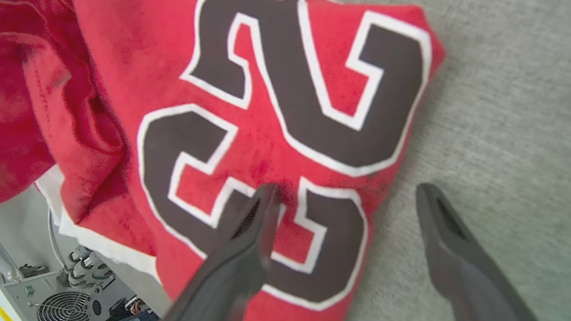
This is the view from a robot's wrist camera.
Prompt: How distant is the garment located at (107, 64) from the point at (216, 1) in inches? Digits only.
Response: 2.1

Prompt: Estimate the camera's range to the garment located at (107, 64). I need it in inches. Digits only.
Response: 5.5

Prompt: How far from the camera would you say the point at (216, 1) is in inches? Digits only.
Response: 4.5

Prompt: How far is the point at (556, 261) away from the point at (52, 11) in inches? Digits only.
Response: 8.1

